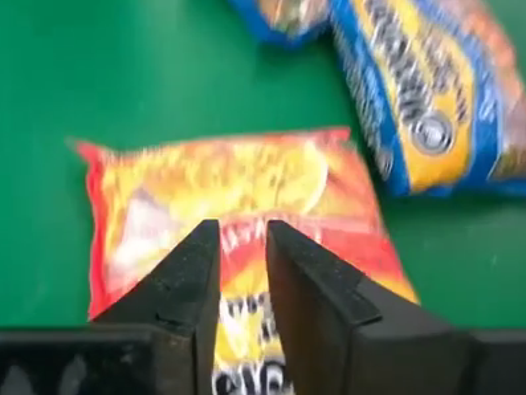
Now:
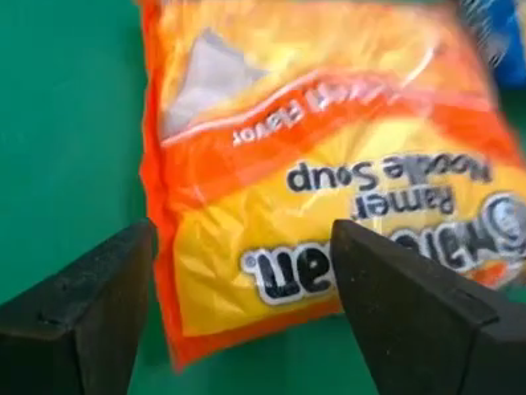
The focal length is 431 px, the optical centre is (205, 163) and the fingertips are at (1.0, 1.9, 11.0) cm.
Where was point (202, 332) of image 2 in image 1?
out of view
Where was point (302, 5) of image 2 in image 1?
[218, 154]
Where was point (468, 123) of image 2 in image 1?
[352, 246]
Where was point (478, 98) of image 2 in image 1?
[360, 223]
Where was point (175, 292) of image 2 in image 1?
out of view
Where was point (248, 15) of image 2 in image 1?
[173, 168]
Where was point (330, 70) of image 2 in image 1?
[239, 214]
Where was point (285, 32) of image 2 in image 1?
[203, 181]
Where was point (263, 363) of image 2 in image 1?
out of view
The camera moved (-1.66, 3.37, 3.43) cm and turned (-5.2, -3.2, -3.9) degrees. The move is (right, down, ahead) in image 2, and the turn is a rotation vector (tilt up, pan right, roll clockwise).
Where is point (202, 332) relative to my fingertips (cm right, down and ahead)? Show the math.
In image 1: out of view, so can't triangulate
Estimated depth ≈ 10.5 cm
Right of the camera = (x − centre x) × depth / focal length = (202 − 205) × 10.5 / 431 = -0.1 cm
Down from the camera = (y − centre y) × depth / focal length = (332 − 163) × 10.5 / 431 = 4.1 cm
Offset = (right, down, depth) − fingertips = (-0.1, 4.1, 10.5) − (1.0, 1.9, 11.0) = (-1.1, 2.2, -0.5) cm
Is that point where the fingertips would close? no
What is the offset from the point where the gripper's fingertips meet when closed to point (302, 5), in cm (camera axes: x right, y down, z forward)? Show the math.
In image 1: (218, 154)
Lens distortion: small
Corrected for the turn = (218, 154) rotated by (5.2, 3.2, 3.9) degrees = (244, 116)
Parallax in y = 116 − 5 = 111 px
Pixels from centre = 116 − 163 = -47 px
Depth = (focal length × move down − pixels from centre × move ahead) / parallax = (431 × 3.37 − (-47) × 3.43) / 111 = (1452.47 − (-161.21)) / 111 = 1613.68 / 111 = 14.5 cm
Right of the camera = (x − centre x) × depth / focal length = (302 − 205) × 14.5 / 431 = 3.3 cm
Down from the camera = (y − centre y) × depth / focal length = (5 − 163) × 14.5 / 431 = -5.3 cm
Offset = (right, down, depth) − fingertips = (3.3, -5.3, 14.5) − (1.0, 1.9, 11.0) = (2.3, -7.2, 3.5) cm
Is that point where the fingertips would close? no
